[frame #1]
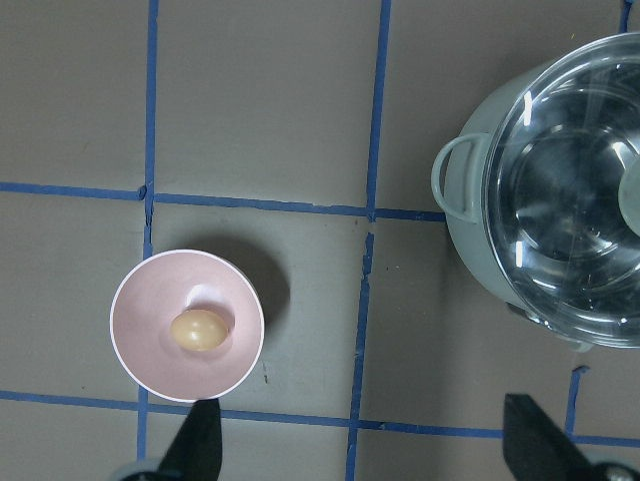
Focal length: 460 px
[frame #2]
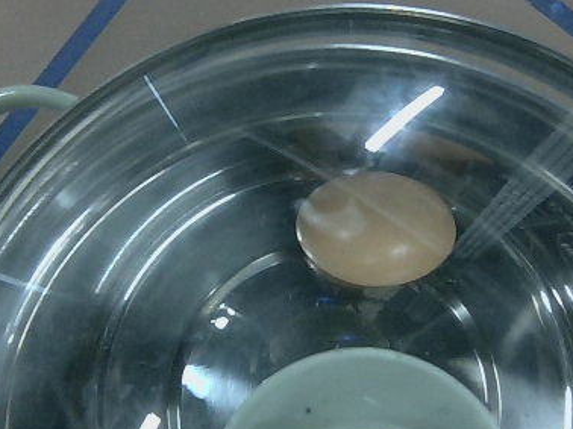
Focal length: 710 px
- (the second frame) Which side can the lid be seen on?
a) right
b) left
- b) left
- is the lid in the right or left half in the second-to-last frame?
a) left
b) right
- b) right
